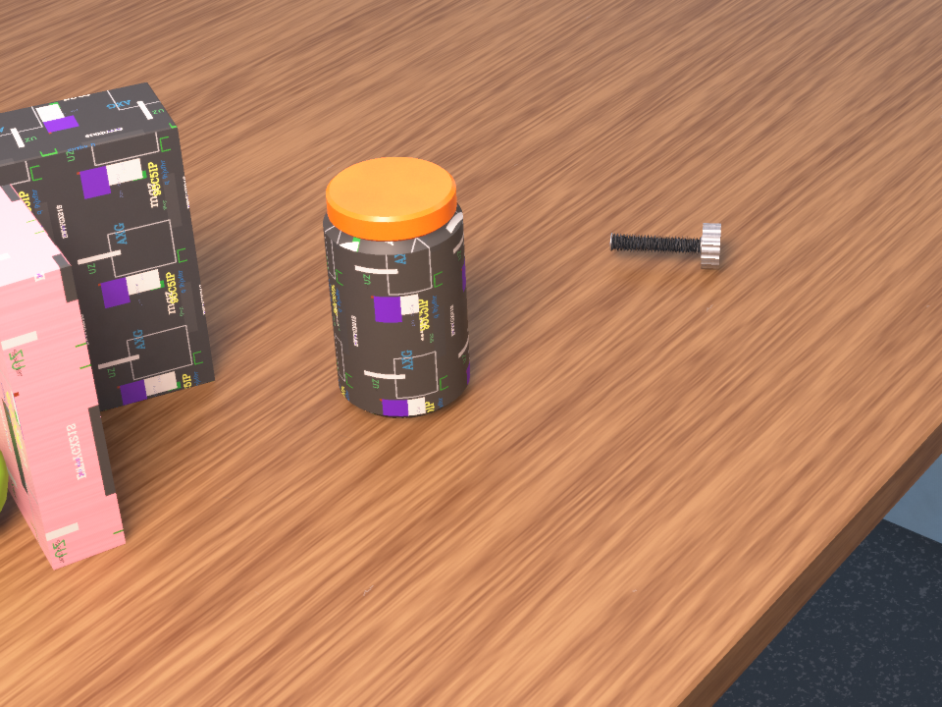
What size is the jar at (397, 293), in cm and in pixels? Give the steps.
Actual size ≈ 14.4 cm
Opposite edges: (388, 157), (406, 417)
Size in the image = √((406 − 388)² + (417 − 157)²) = 261 px
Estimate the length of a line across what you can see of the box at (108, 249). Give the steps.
Actual size ≈ 17.5 cm
Opposite edges: (76, 97), (140, 400)
Size in the image = √((140 − 76)² + (400 − 97)²) = 310 px
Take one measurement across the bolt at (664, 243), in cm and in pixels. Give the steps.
Actual size ≈ 6.8 cm
Opposite edges: (610, 241), (719, 246)
Size in the image = √((719 − 610)² + (246 − 241)²) = 109 px
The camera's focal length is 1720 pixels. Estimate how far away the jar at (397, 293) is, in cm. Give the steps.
Distance = focal length × actual size ÷ size in the image = 1720 × 14.4 ÷ 261 = 94.9 cm
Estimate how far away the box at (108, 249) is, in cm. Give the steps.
Distance = focal length × actual size ÷ size in the image = 1720 × 17.5 ÷ 310 = 97.1 cm
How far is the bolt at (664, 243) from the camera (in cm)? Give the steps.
Distance = focal length × actual size ÷ size in the image = 1720 × 6.8 ÷ 109 = 107.3 cm
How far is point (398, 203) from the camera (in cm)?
90.1
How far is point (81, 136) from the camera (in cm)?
90.1
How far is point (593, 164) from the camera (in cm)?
120.2
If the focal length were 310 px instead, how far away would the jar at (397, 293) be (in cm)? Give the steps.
Distance = focal length × actual size ÷ size in the image = 310 × 14.4 ÷ 261 = 17.1 cm
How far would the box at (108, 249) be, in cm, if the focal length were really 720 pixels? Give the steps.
Distance = focal length × actual size ÷ size in the image = 720 × 17.5 ÷ 310 = 40.6 cm
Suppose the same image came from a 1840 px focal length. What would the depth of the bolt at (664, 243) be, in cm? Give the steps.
Distance = focal length × actual size ÷ size in the image = 1840 × 6.8 ÷ 109 = 114.8 cm
